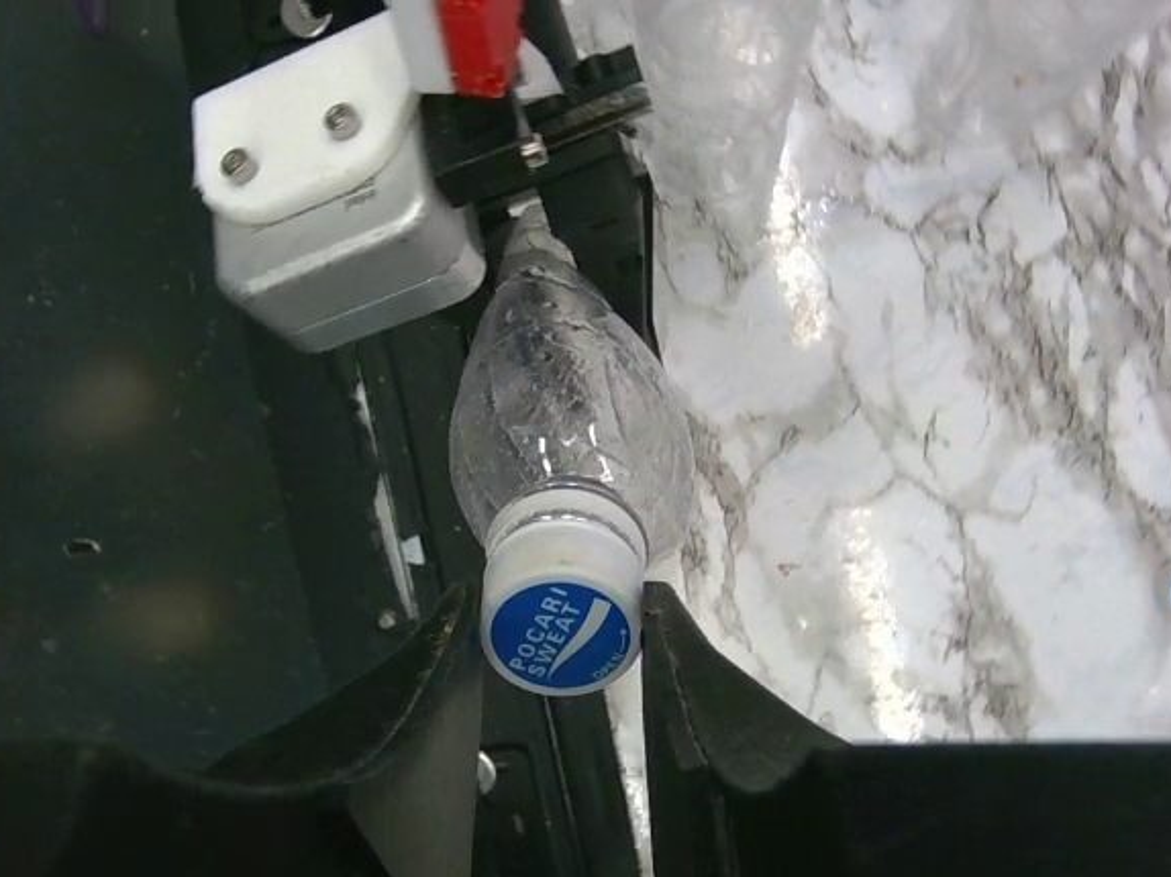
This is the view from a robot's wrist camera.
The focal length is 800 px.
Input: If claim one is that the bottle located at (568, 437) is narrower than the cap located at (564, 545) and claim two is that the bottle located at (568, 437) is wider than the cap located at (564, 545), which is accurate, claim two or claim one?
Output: Claim two.
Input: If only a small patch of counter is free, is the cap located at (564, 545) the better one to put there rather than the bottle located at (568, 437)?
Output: Yes.
